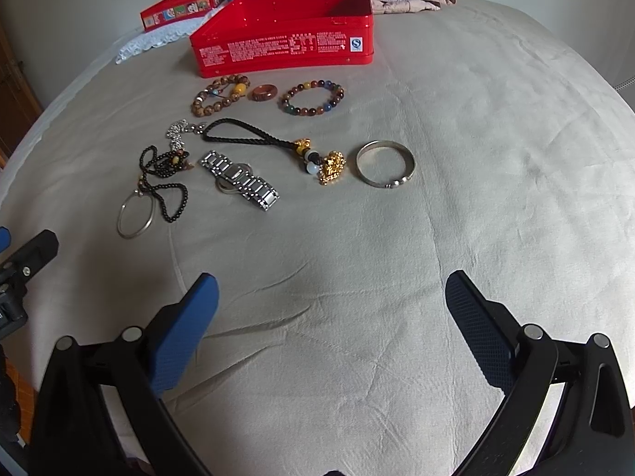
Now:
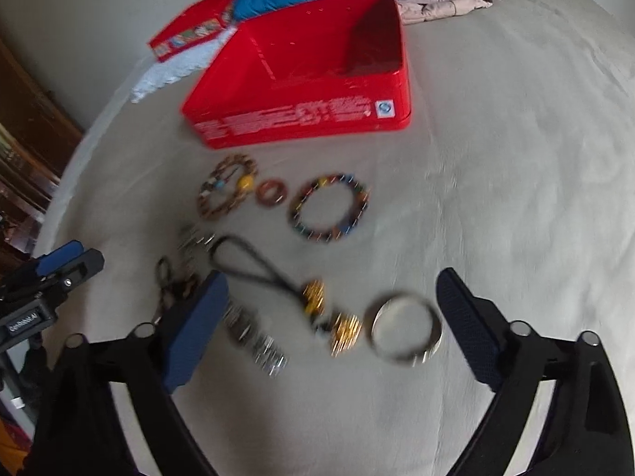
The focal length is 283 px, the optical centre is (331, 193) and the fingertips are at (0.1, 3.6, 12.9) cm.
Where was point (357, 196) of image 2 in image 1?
[335, 91]
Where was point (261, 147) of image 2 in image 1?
[251, 74]
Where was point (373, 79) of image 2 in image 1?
[350, 19]
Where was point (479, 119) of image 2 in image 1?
[424, 63]
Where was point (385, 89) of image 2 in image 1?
[358, 28]
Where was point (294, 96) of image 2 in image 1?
[289, 28]
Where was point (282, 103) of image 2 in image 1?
[279, 33]
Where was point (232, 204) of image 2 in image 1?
[226, 103]
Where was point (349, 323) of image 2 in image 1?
[335, 157]
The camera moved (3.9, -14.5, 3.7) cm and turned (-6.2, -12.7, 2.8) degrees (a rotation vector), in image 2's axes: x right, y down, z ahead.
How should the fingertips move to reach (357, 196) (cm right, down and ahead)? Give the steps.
In image 1: (335, 91)
Lens distortion: small
Corrected for the turn = (335, 91) rotated by (6.2, 12.7, -2.8) degrees = (395, 50)
Shift in y = 50 − 196 = -146 px
Pixels from centre = 50 − 193 = -143 px
Depth = (focal length × move down − pixels from centre × move ahead) / shift = (283 × (-14.5) − (-143) × 3.7) / (-146) = (-4103.5 − (-529.1)) / (-146) = -3574.4 / (-146) = 24.5 cm
Right of the camera = (x − centre x) × depth / focal length = (357 − 331) × 24.5 / 283 = 2.3 cm
Down from the camera = (y − centre y) × depth / focal length = (196 − 193) × 24.5 / 283 = 0.3 cm
Offset = (right, down, depth) − fingertips = (2.3, 0.3, 24.5) − (0.1, 3.6, 12.9) = (2.2, -3.3, 11.6) cm
Between the fingers? no
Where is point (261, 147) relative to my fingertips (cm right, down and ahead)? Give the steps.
In image 1: (251, 74)
Lens distortion: too large to triangulate
Depth ≈ 30.6 cm
Right of the camera ≈ -7.9 cm
Down from the camera ≈ -5.1 cm
Offset = (right, down, depth) − fingertips = (-7.9, -5.1, 30.6) − (0.1, 3.6, 12.9) = (-8.0, -8.7, 17.7) cm
Between the fingers? no
